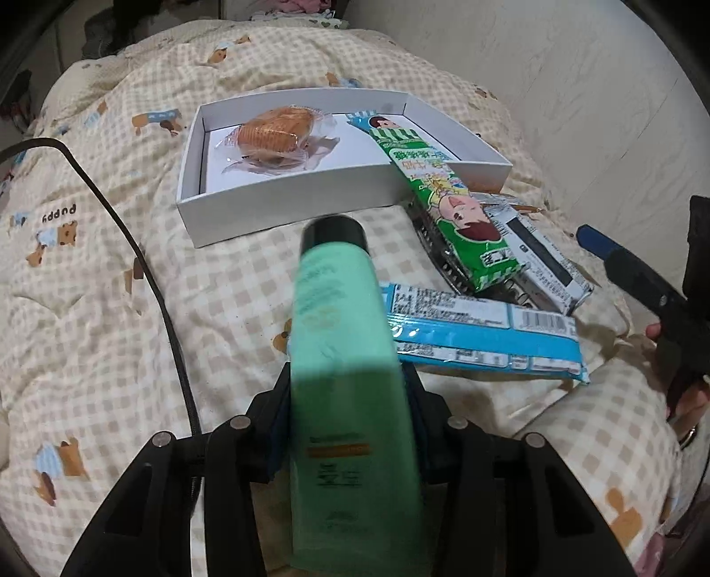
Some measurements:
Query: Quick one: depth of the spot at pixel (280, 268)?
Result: 5.6 inches
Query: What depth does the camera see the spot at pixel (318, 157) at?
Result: 8.5 inches
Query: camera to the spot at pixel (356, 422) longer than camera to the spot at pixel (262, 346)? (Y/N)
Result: N
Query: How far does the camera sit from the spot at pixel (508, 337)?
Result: 4.4 inches
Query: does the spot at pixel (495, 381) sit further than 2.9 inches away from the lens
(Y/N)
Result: Y
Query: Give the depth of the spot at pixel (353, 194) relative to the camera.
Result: 6.4 inches
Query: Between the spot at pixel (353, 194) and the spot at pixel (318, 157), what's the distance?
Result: 3.3 inches
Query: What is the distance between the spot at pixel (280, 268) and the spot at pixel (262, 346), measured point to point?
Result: 1.7 inches
